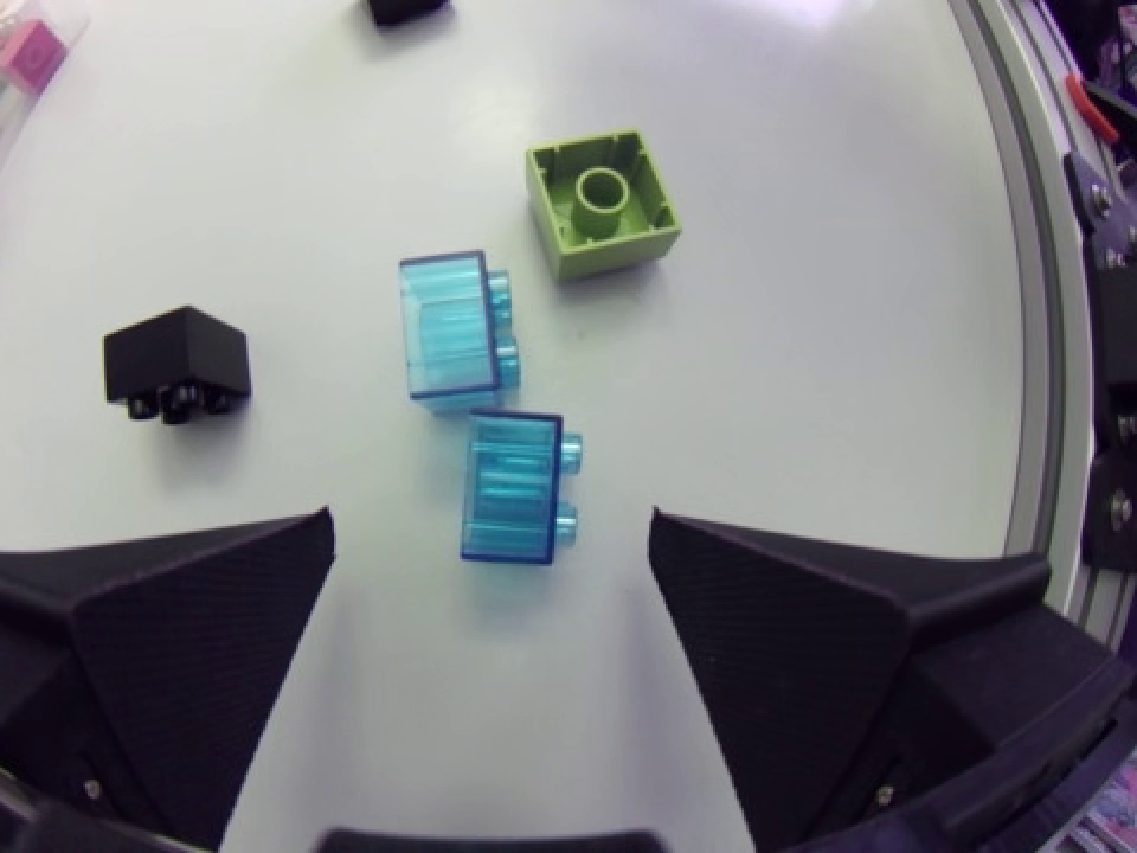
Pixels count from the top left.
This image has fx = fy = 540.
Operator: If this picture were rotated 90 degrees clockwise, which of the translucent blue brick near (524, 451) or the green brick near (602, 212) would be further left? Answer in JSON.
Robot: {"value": "the translucent blue brick"}
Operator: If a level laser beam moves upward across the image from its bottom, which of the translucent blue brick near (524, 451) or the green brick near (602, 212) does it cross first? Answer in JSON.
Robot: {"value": "the translucent blue brick"}
